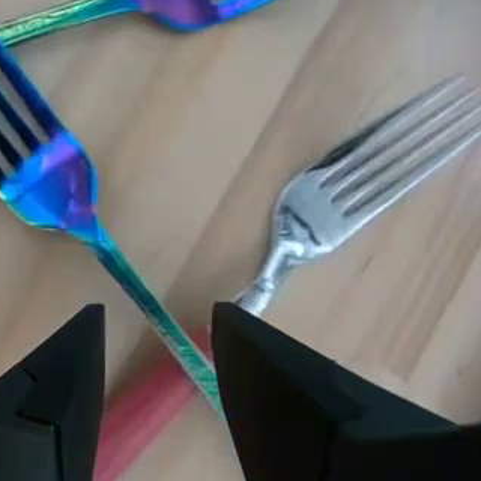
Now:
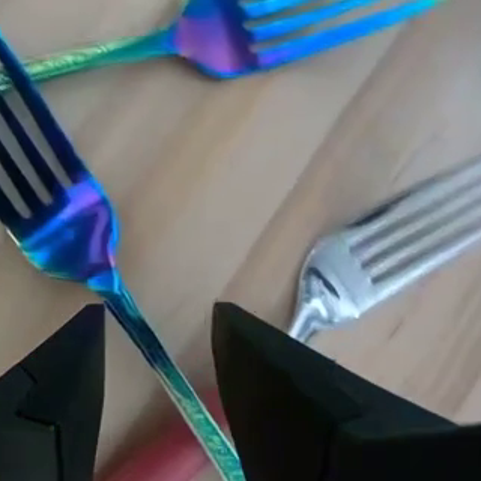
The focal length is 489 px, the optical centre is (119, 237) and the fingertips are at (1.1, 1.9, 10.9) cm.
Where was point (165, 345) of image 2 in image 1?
[151, 289]
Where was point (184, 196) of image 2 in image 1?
[158, 145]
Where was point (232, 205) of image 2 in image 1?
[205, 150]
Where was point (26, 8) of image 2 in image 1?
out of view
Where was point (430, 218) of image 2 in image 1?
[395, 150]
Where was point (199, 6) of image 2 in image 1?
out of view
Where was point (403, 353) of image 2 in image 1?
[377, 282]
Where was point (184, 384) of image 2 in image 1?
[170, 322]
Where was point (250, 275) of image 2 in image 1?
[228, 212]
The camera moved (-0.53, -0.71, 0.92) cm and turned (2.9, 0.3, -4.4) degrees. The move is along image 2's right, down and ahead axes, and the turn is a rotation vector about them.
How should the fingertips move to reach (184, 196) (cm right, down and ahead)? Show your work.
In image 1: (158, 145)
Lens distortion: small
With the camera's turn undone = (158, 145) rotated by (-2.9, -0.3, 4.4) degrees = (161, 174)
Disparity in x = 161 - 184 = -23 px
Pixels from centre = 161 - 119 = 42 px
Depth = (focal length * move right - pixels from centre * move ahead) / disparity = (489 * (-0.53) - 42 * 0.92) / (-23) = (-259.17 - 38.64) / (-23) = -297.81 / (-23) = 12.9 cm
Right of the camera = (x - centre x) * depth / focal length = (184 - 119) * 12.9 / 489 = 1.7 cm
Down from the camera = (y - centre y) * depth / focal length = (196 - 237) * 12.9 / 489 = -1.1 cm
Offset = (right, down, depth) - fingertips = (1.7, -1.1, 12.9) - (1.1, 1.9, 10.9) = (0.6, -3.0, 2.0) cm
Would closing now pinch that exact spot? no
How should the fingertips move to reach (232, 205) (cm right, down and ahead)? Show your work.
In image 1: (205, 150)
Lens distortion: small
With the camera's turn undone = (205, 150) rotated by (-2.9, -0.3, 4.4) degrees = (207, 182)
Disparity in x = 207 - 232 = -25 px
Pixels from centre = 207 - 119 = 88 px
Depth = (focal length * move right - pixels from centre * move ahead) / disparity = (489 * (-0.53) - 88 * 0.92) / (-25) = (-259.17 - 80.96) / (-25) = -340.13 / (-25) = 13.6 cm
Right of the camera = (x - centre x) * depth / focal length = (232 - 119) * 13.6 / 489 = 3.1 cm
Down from the camera = (y - centre y) * depth / focal length = (205 - 237) * 13.6 / 489 = -0.9 cm
Offset = (right, down, depth) - fingertips = (3.1, -0.9, 13.6) - (1.1, 1.9, 10.9) = (2.0, -2.8, 2.7) cm
Would closing now pinch that exact spot? no
